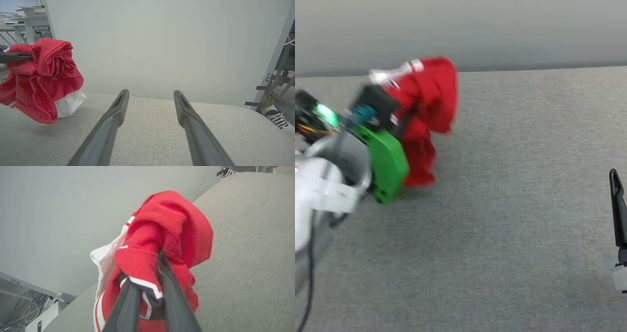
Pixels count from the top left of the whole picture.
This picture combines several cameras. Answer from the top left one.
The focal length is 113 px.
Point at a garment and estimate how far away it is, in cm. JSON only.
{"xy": [46, 78], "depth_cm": 22.9}
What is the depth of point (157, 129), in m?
0.30
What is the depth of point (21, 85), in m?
0.21
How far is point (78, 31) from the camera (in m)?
0.66
